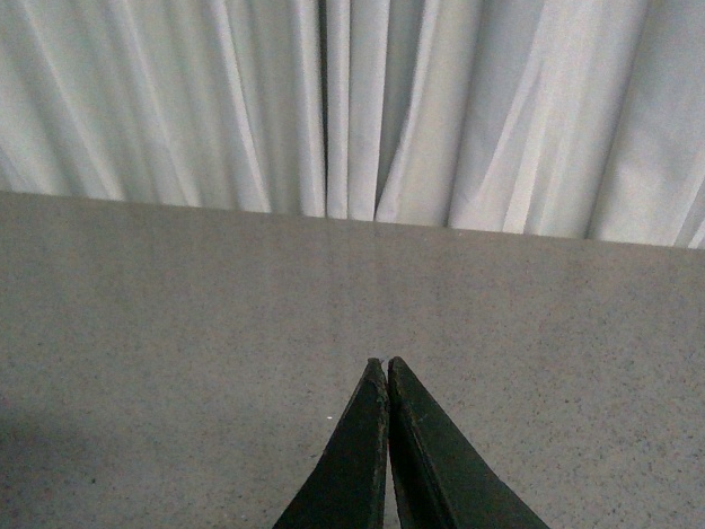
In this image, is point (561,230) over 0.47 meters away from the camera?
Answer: yes
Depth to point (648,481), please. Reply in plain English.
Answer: The camera sees point (648,481) at a depth of 0.304 meters.
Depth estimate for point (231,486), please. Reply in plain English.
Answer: Point (231,486) has a depth from the camera of 0.308 meters.
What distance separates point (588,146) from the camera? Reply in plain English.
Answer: The z-distance from the camera to point (588,146) is 0.544 meters.
